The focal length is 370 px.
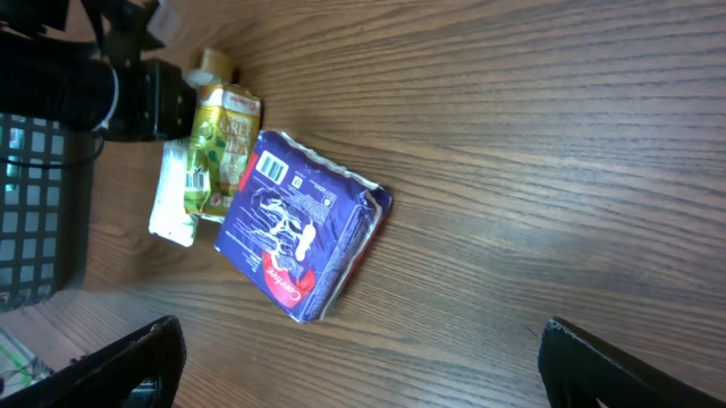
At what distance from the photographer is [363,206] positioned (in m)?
0.28

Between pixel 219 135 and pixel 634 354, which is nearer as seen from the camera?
pixel 634 354

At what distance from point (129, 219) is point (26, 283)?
15.7 cm

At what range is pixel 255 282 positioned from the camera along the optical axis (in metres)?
0.32

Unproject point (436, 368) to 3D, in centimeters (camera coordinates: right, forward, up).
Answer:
(6.2, 29.8, -13.6)

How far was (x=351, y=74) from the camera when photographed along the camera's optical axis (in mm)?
352

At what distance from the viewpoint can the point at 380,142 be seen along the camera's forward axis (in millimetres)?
333

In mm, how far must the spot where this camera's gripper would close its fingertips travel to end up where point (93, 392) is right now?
56

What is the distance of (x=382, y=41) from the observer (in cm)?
33.8

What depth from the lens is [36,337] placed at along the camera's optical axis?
63.3 cm

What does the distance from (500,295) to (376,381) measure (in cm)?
13.5

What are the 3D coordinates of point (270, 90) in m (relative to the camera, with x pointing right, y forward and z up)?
(-0.097, 0.400, 0.122)

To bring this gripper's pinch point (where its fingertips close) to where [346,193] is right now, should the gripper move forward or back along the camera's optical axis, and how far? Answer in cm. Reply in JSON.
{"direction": "forward", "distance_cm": 19.1}

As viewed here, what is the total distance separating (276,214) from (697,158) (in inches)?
11.50

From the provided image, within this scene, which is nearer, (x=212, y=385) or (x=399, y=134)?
(x=399, y=134)

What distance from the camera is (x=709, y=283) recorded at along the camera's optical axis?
221 millimetres

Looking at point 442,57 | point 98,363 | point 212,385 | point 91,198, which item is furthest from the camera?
point 91,198

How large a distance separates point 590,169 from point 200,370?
1.478 ft

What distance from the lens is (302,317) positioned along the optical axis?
0.30 m

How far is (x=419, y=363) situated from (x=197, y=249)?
291 millimetres

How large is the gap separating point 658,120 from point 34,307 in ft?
2.95

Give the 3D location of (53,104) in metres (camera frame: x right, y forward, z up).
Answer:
(-0.226, 0.269, 0.072)

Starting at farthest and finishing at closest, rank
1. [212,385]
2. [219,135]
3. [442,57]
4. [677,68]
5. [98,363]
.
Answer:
[212,385]
[219,135]
[442,57]
[677,68]
[98,363]

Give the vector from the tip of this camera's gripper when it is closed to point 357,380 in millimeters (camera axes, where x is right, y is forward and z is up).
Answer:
(-1, 237, -126)

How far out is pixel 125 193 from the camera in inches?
20.61

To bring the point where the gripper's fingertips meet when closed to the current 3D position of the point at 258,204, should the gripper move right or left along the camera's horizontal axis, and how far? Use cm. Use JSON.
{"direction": "left", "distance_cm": 8.8}

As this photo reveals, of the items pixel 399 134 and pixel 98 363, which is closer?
pixel 98 363
